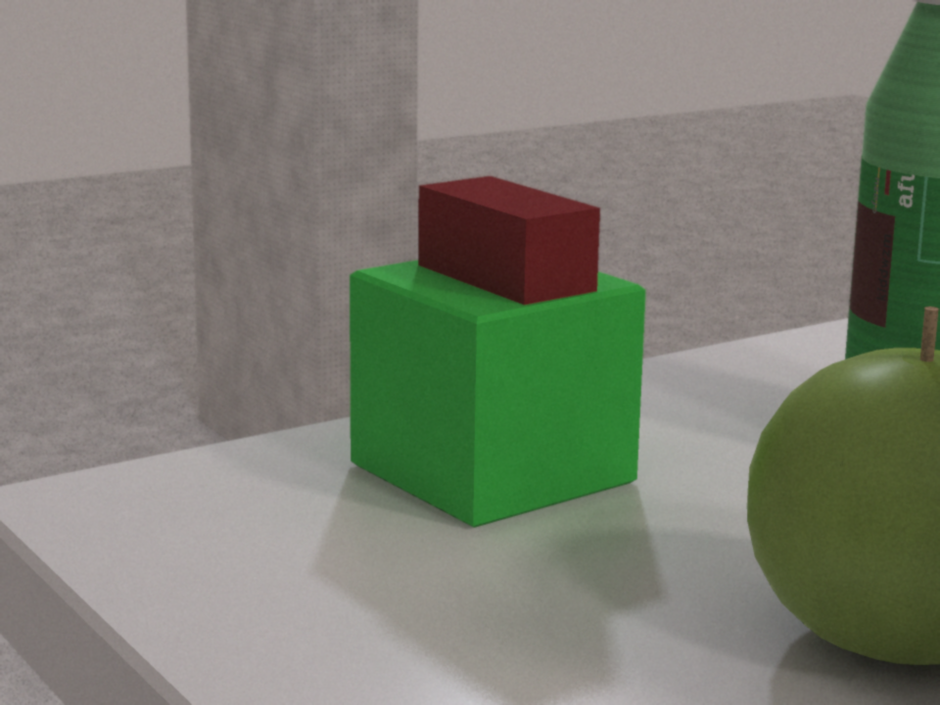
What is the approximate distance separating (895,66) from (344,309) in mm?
2295

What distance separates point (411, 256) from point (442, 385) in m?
2.346

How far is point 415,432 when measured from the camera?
0.421 meters

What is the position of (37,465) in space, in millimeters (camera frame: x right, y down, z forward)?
(-700, 183, 2901)

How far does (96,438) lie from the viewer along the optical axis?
9.931 ft

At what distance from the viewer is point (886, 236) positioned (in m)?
0.431

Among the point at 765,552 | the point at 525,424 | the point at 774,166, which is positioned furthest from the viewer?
the point at 774,166

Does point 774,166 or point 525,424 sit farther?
point 774,166

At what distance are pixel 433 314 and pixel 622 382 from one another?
5.1 centimetres

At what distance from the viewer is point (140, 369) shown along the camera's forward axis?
338.6cm

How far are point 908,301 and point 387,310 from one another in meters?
0.125

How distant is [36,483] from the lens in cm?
43.3

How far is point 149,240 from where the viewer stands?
4.351m

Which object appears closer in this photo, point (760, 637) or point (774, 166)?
point (760, 637)

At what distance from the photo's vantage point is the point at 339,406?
108.08 inches

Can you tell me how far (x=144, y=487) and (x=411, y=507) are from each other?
6.6 cm

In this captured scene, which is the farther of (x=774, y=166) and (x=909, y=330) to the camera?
(x=774, y=166)

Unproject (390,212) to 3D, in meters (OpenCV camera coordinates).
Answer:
(-0.121, -0.211, 2.706)

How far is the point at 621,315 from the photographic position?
1.380ft

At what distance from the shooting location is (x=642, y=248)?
4.351 metres

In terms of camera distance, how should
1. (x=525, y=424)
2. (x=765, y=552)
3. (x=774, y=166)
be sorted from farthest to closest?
(x=774, y=166) → (x=525, y=424) → (x=765, y=552)

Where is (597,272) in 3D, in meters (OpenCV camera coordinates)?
(0.030, -0.019, 0.415)

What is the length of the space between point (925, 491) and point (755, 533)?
3.9 centimetres
